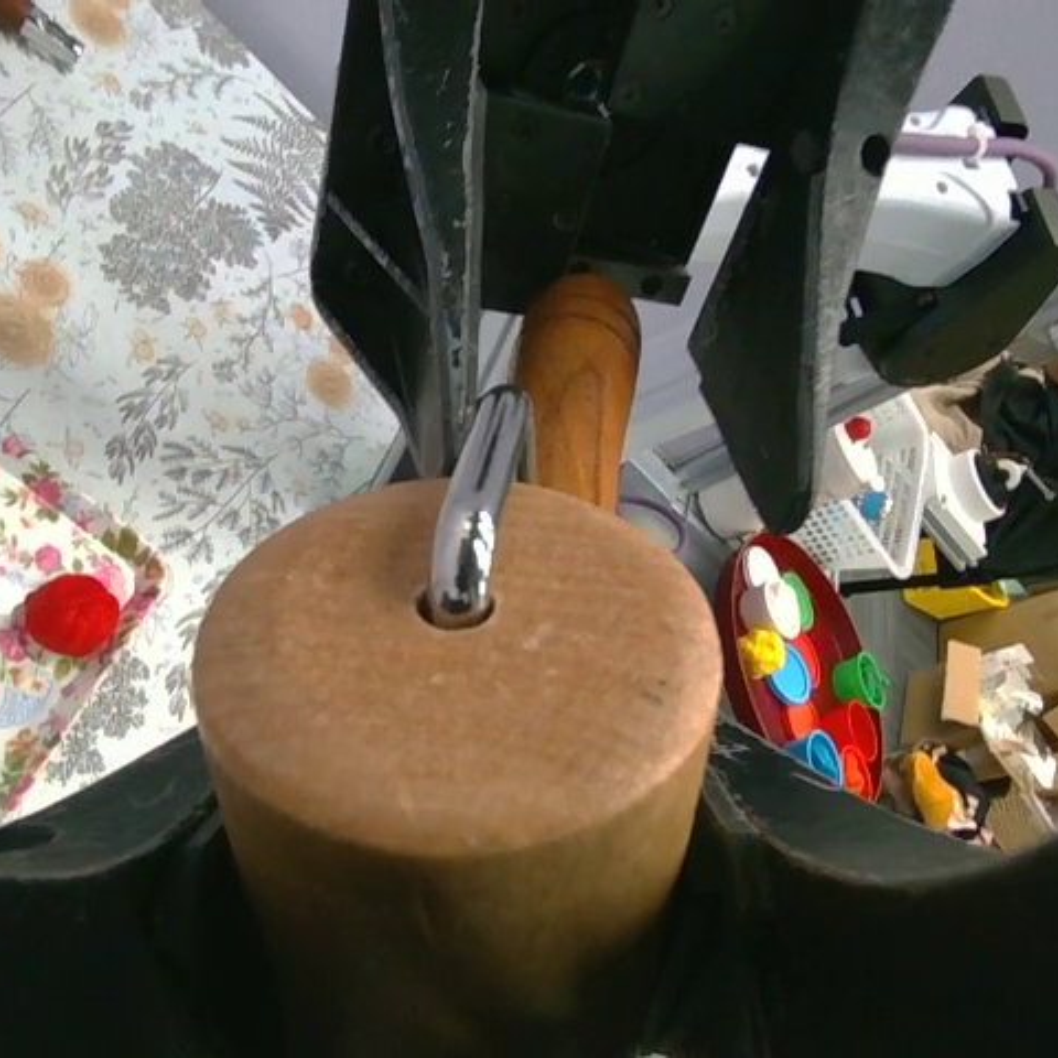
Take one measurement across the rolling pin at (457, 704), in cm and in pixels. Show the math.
Actual size ≈ 3.7 cm
Opposite edges: (213, 771), (715, 635)
Apparent size = √((715 - 213)² + (771 - 635)²) = 520 px
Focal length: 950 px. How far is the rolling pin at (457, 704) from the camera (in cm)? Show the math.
Distance from the camera = focal length · actual size / apparent size = 950 · 3.7 / 520 = 6.8 cm
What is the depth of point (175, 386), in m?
0.604
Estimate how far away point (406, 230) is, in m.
0.199
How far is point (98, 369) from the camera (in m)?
0.570
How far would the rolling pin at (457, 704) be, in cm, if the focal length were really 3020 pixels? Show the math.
Distance from the camera = focal length · actual size / apparent size = 3020 · 3.7 / 520 = 21.5 cm
